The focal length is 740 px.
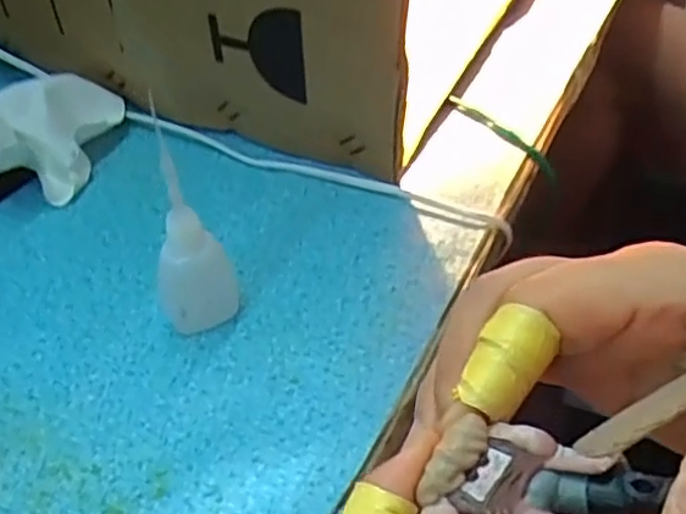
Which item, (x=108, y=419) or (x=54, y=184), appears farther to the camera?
(x=54, y=184)

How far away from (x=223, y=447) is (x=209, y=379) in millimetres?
37

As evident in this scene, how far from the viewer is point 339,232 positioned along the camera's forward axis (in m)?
0.398

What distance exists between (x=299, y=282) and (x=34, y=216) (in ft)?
0.528

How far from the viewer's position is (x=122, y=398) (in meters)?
0.328

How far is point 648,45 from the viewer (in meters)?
0.769

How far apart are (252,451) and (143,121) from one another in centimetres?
24.5

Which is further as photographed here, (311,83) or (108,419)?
(311,83)

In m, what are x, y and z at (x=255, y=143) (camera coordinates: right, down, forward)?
(-0.053, -0.069, 0.449)

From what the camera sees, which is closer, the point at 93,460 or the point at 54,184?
the point at 93,460

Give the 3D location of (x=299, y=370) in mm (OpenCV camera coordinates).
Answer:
(-20, 52, 335)

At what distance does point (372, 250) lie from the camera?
387 mm

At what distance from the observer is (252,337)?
349 millimetres

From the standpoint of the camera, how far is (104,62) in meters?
0.462

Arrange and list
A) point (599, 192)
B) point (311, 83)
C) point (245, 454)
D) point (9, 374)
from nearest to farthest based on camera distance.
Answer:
point (245, 454)
point (9, 374)
point (311, 83)
point (599, 192)

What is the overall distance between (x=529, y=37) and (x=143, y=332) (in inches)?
21.27

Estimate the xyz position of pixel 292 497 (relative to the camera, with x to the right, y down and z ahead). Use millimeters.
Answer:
(-20, 95, 291)

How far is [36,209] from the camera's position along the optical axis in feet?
1.367

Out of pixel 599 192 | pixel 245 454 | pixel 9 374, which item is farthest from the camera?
pixel 599 192

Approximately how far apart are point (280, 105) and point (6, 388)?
8.05 inches

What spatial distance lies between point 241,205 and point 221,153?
0.165ft

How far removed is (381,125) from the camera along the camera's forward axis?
39.7 cm

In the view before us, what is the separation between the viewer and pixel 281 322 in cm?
35.5
